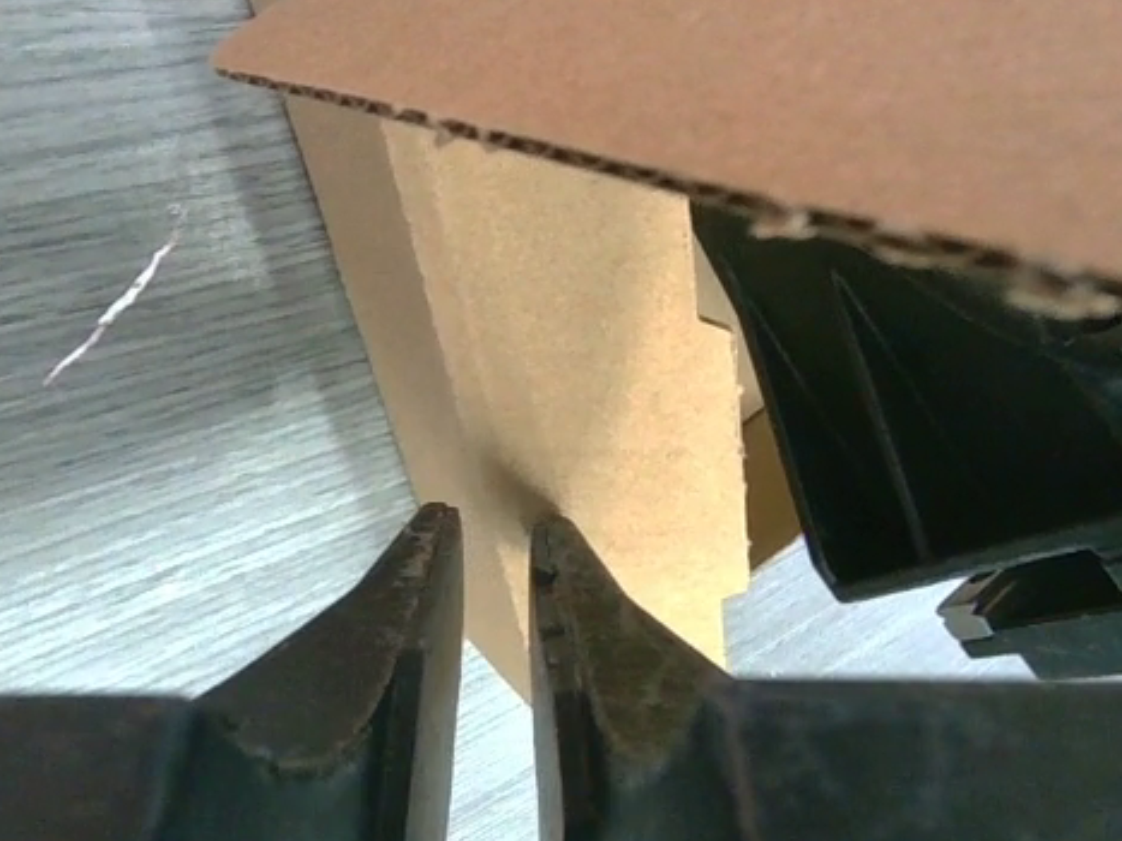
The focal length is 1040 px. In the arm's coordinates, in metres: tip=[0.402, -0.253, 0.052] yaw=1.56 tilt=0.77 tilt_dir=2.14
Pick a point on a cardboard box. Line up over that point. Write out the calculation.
Cardboard box: pixel (1096, 56)
Where the gripper would land: (405, 462)
Gap right in the image ≈ -0.027 m, ignoring height (the point only appears right of the landing spot because of the viewpoint)
Gap up in the image ≈ 0.078 m
Image right, in the arm's axes = (cos(yaw), sin(yaw)) = (cos(1.56), sin(1.56)) = (0.011, 1.000)
Image up, in the arm's axes = (-sin(yaw), cos(yaw)) = (-1.000, 0.011)
Move = gap right * image right + gap up * image up = -0.027 * (0.011, 1.000) + 0.078 * (-1.000, 0.011) = (-0.078, -0.026) m
Goal = tip + move = (0.402, -0.253) + (-0.078, -0.026) = (0.324, -0.279) m
Length of the move = sqrt((-0.078)^2 + (-0.026)^2) = 0.082 m
Lined up to begin with (within 0.02 m)? 0.082 >= 0.02, so no
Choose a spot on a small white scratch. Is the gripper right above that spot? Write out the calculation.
Small white scratch: pixel (150, 270)
Where the gripper would land: (405, 462)
Gap right in the image ≈ -0.031 m
Gap up in the image ≈ 0.037 m
Image right, in the arm's axes = (cos(yaw), sin(yaw)) = (cos(1.56), sin(1.56)) = (0.011, 1.000)
Image up, in the arm's axes = (-sin(yaw), cos(yaw)) = (-1.000, 0.011)
Move = gap right * image right + gap up * image up = -0.031 * (0.011, 1.000) + 0.037 * (-1.000, 0.011) = (-0.037, -0.031) m
Goal = tip + move = (0.402, -0.253) + (-0.037, -0.031) = (0.365, -0.284) m
Length of the move = sqrt((-0.037)^2 + (-0.031)^2) = 0.048 m
Lined up (within 0.02 m)? 0.048 >= 0.02, so no
